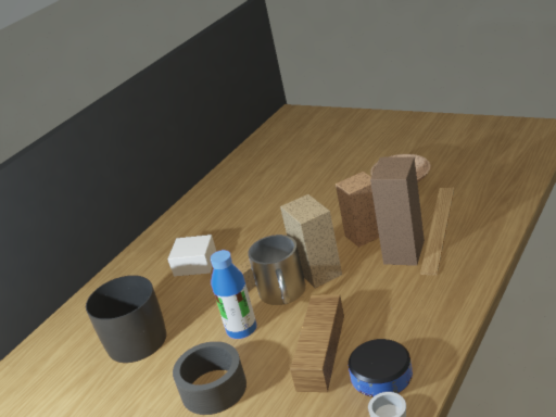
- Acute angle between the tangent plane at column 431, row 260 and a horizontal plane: 0 degrees
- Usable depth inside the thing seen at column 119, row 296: 0.088 m
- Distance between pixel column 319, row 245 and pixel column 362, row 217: 0.120 m
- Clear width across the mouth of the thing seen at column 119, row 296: 0.104 m
